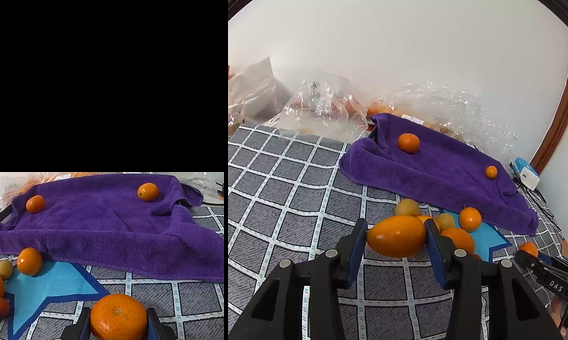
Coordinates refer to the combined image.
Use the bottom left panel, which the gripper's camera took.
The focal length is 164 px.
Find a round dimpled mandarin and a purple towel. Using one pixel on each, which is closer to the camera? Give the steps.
Round dimpled mandarin: at (118, 320), depth: about 9.7 cm
Purple towel: at (104, 222), depth: about 21.4 cm
Compare the depths: 9.7 < 21.4
Answer: round dimpled mandarin
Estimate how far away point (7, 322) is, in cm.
13.2
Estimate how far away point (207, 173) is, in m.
0.296
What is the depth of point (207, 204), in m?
0.241
